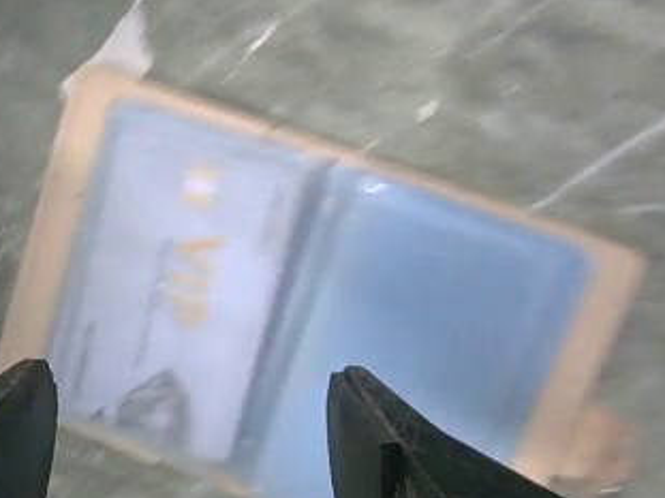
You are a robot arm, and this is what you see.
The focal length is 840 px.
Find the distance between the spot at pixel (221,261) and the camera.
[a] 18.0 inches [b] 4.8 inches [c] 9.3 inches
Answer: [c] 9.3 inches
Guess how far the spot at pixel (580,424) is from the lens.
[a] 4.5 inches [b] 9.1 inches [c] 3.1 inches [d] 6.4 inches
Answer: [b] 9.1 inches
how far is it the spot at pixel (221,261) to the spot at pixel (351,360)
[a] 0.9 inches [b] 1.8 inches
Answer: [b] 1.8 inches
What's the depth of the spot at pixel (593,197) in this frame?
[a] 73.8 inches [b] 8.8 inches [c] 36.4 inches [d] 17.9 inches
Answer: [b] 8.8 inches
